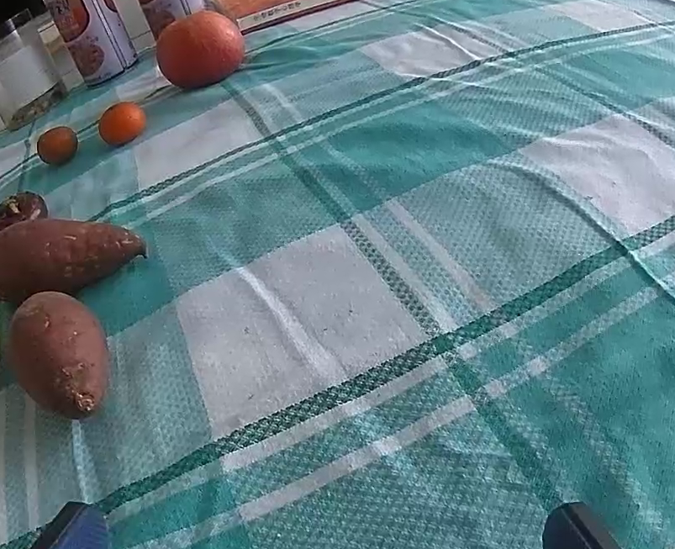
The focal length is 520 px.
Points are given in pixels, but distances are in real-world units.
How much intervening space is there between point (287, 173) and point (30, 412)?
6.44 inches

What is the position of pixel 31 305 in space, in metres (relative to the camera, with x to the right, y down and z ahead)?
(-0.117, 0.008, 0.174)

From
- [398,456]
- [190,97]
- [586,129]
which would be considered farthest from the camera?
[190,97]

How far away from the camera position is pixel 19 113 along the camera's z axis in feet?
1.524

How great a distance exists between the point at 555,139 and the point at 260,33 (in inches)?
12.69

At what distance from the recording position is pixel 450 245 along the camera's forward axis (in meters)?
0.198

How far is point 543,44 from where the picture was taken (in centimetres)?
32.4

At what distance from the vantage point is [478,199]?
0.213m

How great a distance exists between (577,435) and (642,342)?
43 millimetres

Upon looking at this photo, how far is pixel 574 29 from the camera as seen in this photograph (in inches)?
13.47

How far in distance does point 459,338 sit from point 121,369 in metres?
0.126

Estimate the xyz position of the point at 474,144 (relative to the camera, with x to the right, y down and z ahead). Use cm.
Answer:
(6.7, -6.5, 24.4)

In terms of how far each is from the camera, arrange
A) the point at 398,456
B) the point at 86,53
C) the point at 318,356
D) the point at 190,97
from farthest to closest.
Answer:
the point at 86,53
the point at 190,97
the point at 318,356
the point at 398,456

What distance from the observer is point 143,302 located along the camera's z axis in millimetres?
212

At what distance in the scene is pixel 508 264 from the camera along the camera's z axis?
18.4cm

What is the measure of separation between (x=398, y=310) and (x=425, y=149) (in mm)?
105

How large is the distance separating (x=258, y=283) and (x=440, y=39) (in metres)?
0.254

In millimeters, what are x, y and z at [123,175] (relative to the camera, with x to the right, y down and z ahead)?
(-132, -66, 302)

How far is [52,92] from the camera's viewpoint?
0.477 meters

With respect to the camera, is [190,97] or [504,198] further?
[190,97]

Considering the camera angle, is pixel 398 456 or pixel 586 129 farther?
pixel 586 129

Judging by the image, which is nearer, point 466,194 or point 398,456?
point 398,456

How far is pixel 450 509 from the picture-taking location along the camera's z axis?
0.124 metres
